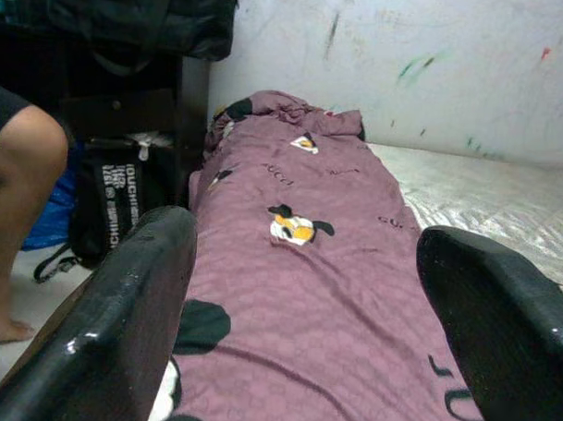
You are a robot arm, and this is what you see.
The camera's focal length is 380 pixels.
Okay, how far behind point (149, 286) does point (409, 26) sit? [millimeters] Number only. 1142
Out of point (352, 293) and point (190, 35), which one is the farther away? point (190, 35)
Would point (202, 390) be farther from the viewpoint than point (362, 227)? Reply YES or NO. NO
